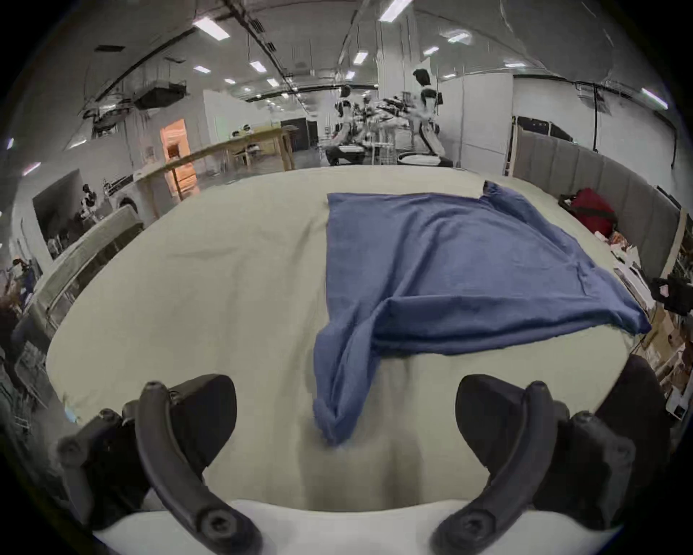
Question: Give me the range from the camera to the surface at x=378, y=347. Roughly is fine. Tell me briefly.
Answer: Somewhere near 17cm.

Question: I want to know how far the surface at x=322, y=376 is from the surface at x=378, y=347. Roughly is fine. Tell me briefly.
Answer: Approximately 6cm.

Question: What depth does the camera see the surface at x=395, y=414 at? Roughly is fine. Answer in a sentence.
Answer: I'd say 12cm.

